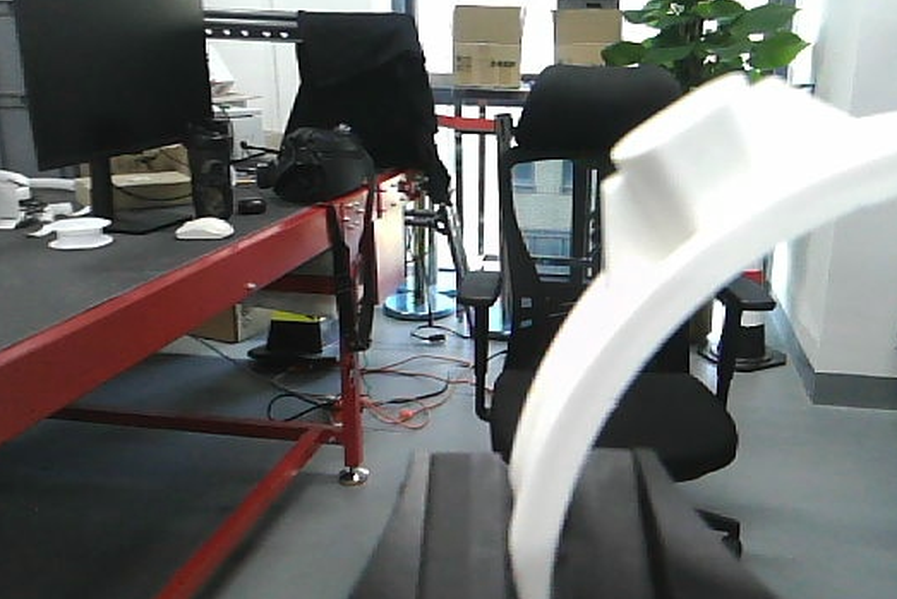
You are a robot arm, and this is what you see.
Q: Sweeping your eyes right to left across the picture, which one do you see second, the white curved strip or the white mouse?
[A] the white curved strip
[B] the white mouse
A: B
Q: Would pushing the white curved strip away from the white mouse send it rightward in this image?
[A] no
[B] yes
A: B
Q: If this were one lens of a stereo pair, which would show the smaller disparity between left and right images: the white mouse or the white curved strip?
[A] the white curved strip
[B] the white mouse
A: B
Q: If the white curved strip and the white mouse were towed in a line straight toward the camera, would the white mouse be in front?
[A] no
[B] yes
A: A
